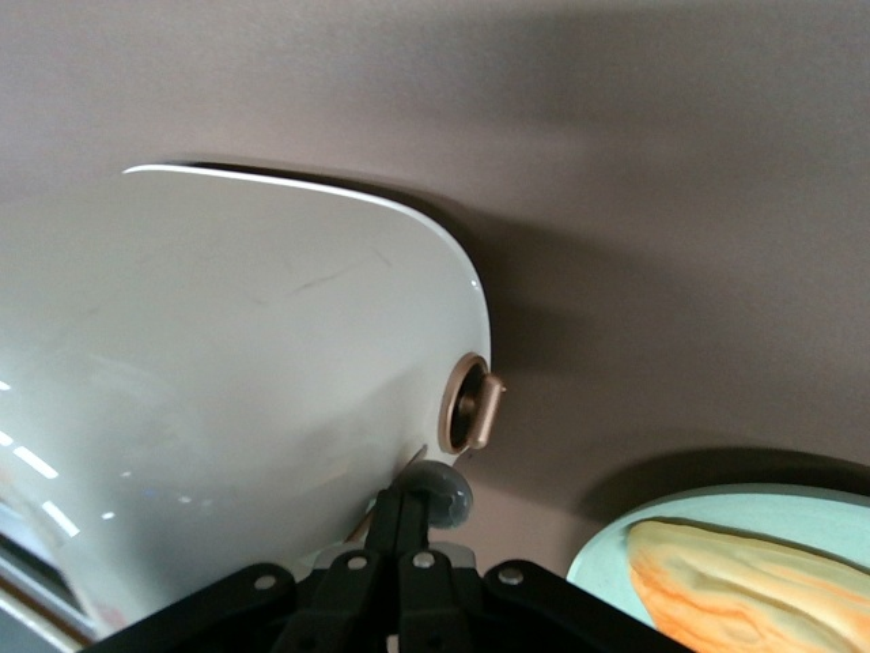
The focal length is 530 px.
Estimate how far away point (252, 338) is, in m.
0.133
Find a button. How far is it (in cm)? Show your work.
Location: (442, 494)
Opposite edges: (407, 466), (466, 518)
Size in the image = √((466 - 407)² + (518 - 466)²) = 79 px
True size ≈ 2.5 cm
Distance from the camera = focal length · true size / size in the image = 530 · 2.5 / 79 = 16.8 cm
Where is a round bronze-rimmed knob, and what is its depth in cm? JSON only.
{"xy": [475, 404], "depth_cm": 19.7}
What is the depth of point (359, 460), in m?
0.146
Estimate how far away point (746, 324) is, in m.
0.185
